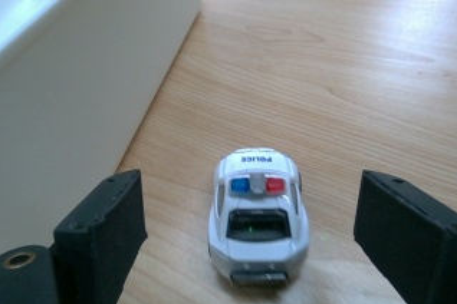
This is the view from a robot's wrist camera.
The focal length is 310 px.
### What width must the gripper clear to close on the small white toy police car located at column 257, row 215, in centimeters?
4 cm

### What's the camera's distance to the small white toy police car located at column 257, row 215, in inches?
5 in

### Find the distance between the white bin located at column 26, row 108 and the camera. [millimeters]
103 mm

